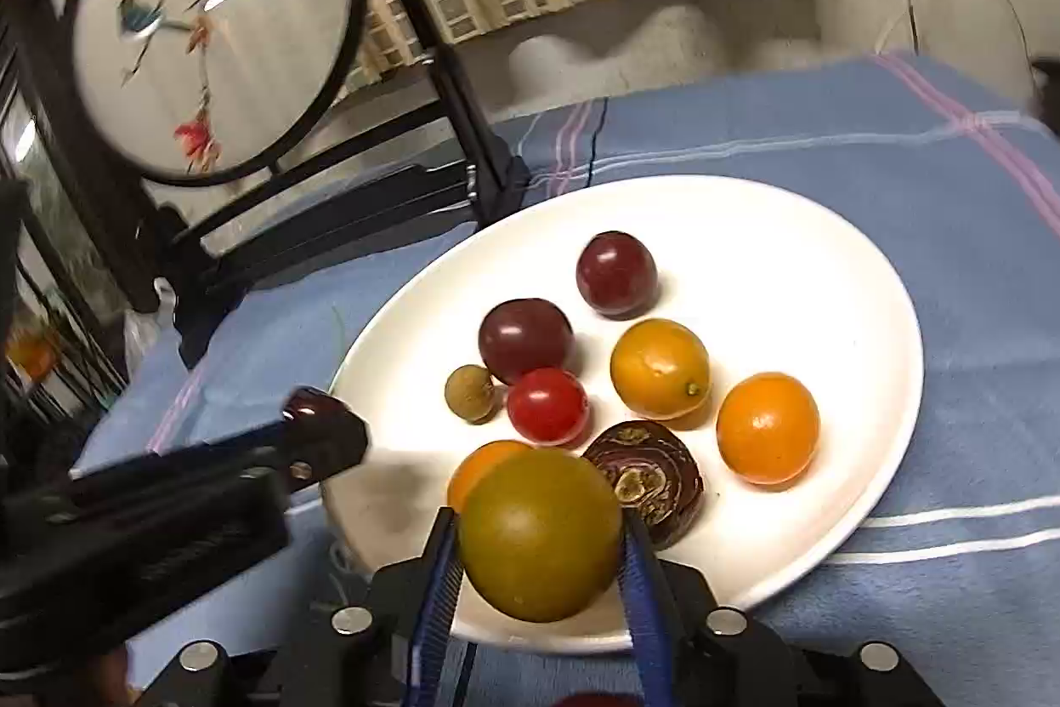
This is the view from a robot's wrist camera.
Operator: In a copy of this image mirrored left-to-right, is the small longan at [470, 392] to the left or right of the dark halved fruit at [647, 480]? Format: JSON
Robot: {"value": "right"}
Operator: If you walked around to the far side and faced the camera, would the dark halved fruit at [647, 480] be on your left or right relative to the small longan at [470, 392]? Format: JSON
Robot: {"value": "left"}
